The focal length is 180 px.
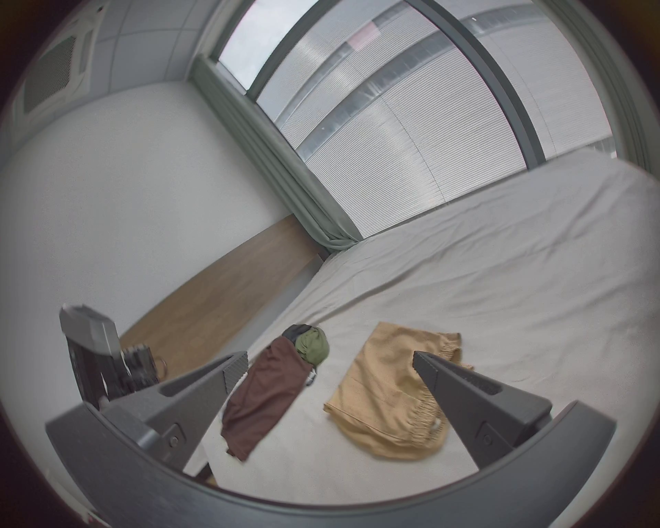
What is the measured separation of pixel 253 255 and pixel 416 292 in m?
0.976

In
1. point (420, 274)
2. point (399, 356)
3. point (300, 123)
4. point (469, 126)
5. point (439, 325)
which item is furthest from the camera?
point (300, 123)

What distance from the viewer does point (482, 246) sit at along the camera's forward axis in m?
0.444

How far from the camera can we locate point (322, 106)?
99.1 cm

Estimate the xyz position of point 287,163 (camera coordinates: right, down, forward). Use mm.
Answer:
(-307, -746, 1184)

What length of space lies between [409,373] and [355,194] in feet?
4.031

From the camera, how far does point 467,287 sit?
14.74 inches

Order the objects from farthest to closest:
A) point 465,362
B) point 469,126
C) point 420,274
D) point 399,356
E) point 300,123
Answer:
point 300,123
point 469,126
point 420,274
point 399,356
point 465,362

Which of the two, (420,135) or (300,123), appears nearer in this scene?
(420,135)

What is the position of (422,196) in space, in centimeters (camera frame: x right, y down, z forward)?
(61.6, -44.7, 104.9)

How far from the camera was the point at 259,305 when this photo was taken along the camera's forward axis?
3.344 feet

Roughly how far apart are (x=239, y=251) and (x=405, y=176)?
46.05 inches

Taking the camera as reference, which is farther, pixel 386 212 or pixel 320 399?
pixel 386 212

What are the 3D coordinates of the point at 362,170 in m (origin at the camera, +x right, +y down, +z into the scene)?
(0.227, -0.654, 1.143)

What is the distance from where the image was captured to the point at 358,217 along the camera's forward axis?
1357mm

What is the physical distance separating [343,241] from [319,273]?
33.0cm

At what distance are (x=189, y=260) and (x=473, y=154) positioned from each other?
176.7 cm

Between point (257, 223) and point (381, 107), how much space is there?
3.752ft

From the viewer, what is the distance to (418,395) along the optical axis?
22.1cm

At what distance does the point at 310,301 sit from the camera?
3.010 ft

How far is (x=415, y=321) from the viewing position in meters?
0.404

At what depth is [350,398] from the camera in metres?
0.291

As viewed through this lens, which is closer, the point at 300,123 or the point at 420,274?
the point at 420,274
